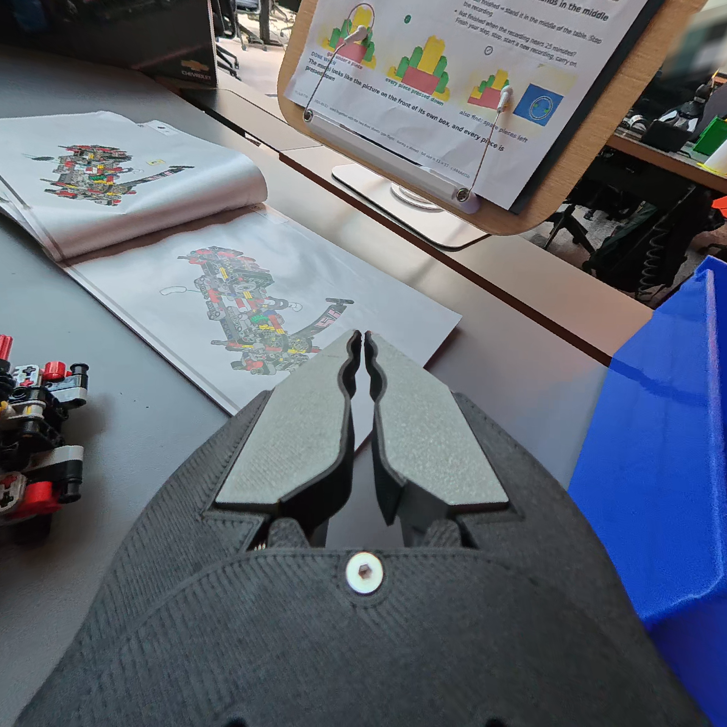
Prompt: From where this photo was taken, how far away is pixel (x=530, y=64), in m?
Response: 0.259 metres.

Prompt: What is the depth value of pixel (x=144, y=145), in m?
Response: 0.337 metres.

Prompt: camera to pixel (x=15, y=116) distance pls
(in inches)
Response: 13.6 inches.

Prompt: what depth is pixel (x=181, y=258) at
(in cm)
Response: 24.9 centimetres.

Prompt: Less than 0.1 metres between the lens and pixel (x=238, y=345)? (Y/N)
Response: N.

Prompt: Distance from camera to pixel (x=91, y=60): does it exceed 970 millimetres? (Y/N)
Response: N.

